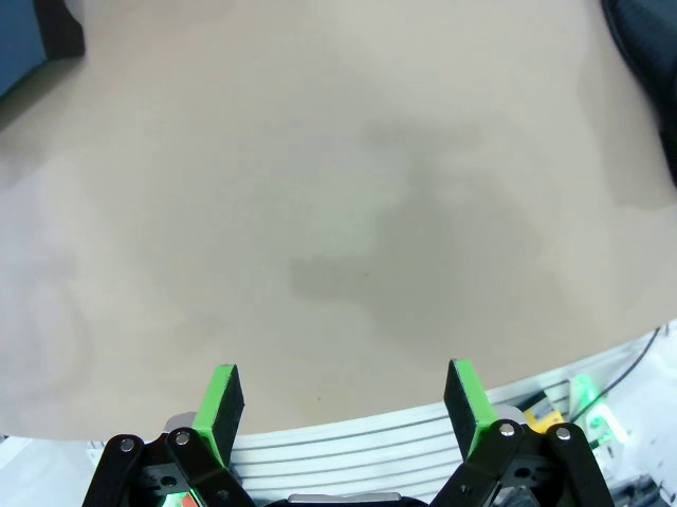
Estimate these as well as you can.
1. Please report the distance between the lens and point (450, 327). Answer in cm.
30.6
2. how far is it point (199, 225) to point (606, 148)
Answer in cm.
35.1
3. I want the one farther from the camera, point (616, 343) or point (606, 148).
point (616, 343)
4. From the viewpoint of this shot, is point (199, 225) under 20cm away? Write 1 for yes and 0 for no.
0
5. What depth does the camera see point (648, 100) at in cm?
24.3
6. For the log: distance between point (616, 343) and point (540, 258) in cm?
13.4
7. I'd like the distance from the camera to point (386, 229). Answer in cm.
29.2
8. how far away is point (450, 327) from point (648, 100)
Answer in cm.
28.4
